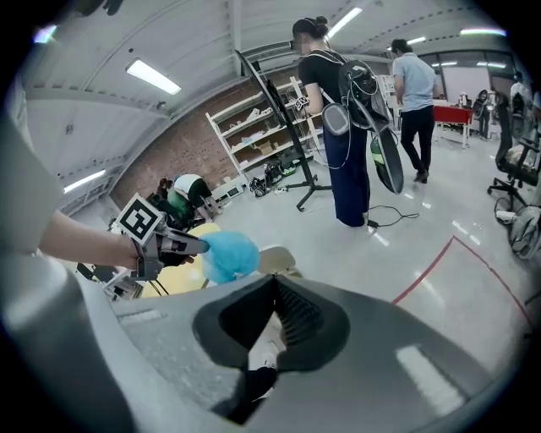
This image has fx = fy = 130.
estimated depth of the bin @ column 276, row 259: 0.54 meters
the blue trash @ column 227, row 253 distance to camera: 0.28 meters
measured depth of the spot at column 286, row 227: 1.50 meters
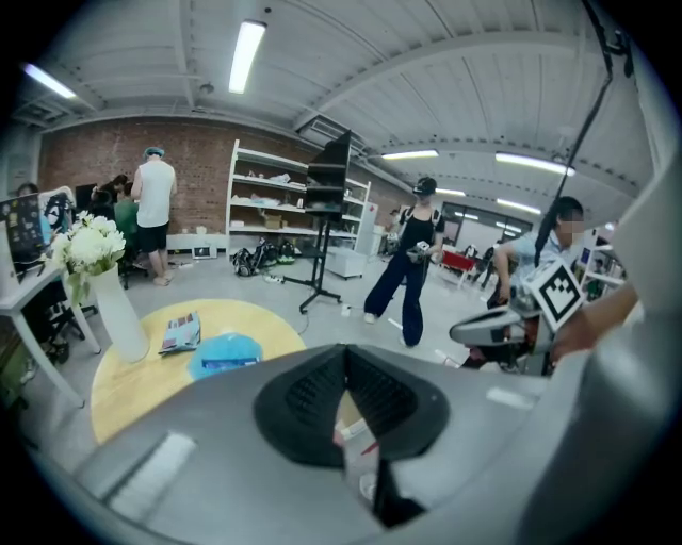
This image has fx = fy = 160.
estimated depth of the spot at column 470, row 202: 4.83 meters
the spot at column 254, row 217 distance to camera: 2.87 meters
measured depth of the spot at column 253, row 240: 3.00 meters
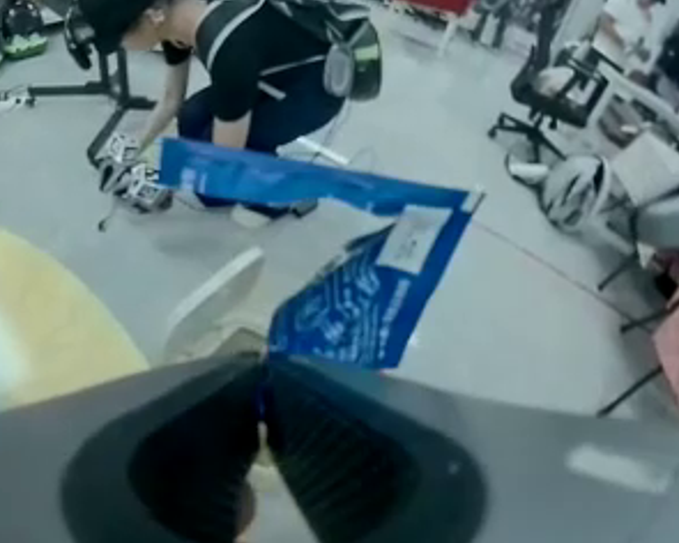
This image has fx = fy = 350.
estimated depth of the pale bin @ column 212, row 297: 0.39 meters
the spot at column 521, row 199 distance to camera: 1.99 meters
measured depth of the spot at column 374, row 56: 0.96 meters
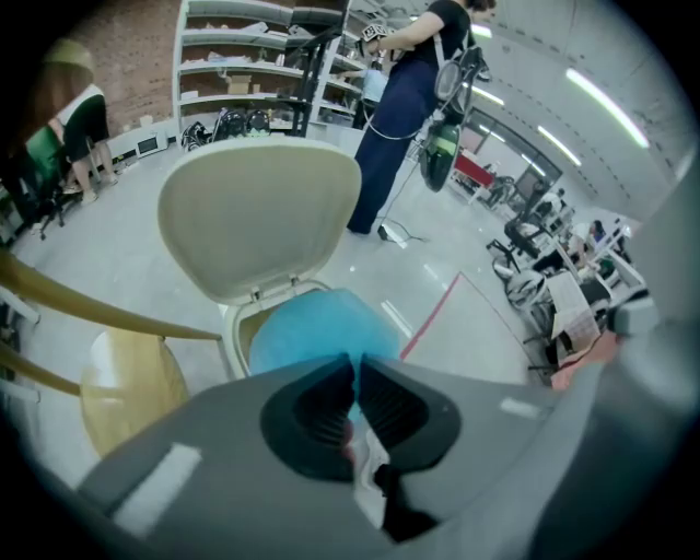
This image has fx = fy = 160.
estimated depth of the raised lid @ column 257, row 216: 0.12 meters
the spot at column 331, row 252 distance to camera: 0.26 meters
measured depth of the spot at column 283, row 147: 0.09 meters
